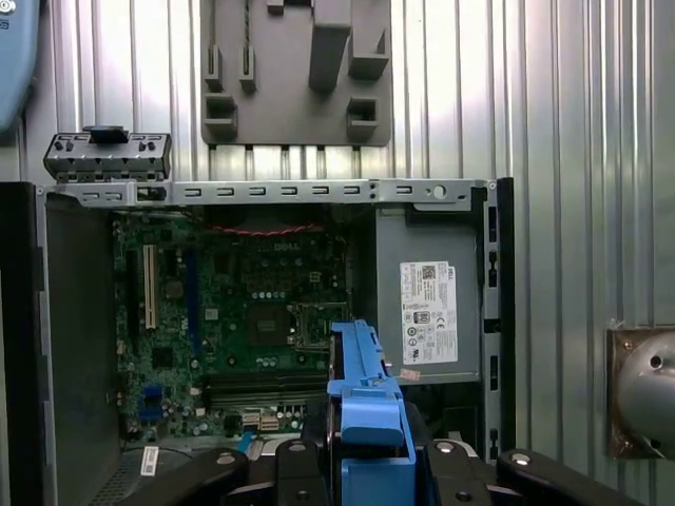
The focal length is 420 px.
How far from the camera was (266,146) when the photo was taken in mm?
460

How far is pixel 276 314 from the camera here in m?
0.446

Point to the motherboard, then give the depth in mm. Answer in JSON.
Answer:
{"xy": [243, 307], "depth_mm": 444}

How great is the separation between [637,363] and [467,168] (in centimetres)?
30.3

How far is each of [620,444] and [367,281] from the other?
40.4cm

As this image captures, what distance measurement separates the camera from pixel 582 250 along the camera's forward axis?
0.498 meters

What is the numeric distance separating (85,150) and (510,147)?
1.427ft

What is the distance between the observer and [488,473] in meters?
0.108

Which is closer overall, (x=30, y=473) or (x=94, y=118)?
(x=30, y=473)

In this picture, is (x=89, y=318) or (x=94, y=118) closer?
(x=89, y=318)

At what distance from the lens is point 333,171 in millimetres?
466

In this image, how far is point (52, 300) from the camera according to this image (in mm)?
291

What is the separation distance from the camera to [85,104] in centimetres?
44.5

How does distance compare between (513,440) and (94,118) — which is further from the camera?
(94,118)

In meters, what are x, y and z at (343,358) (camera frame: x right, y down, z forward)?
(0.003, 0.046, 0.191)

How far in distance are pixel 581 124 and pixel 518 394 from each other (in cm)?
33.2

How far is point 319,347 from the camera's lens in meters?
0.447

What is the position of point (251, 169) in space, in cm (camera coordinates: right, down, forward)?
(-9.5, -9.9, 46.2)
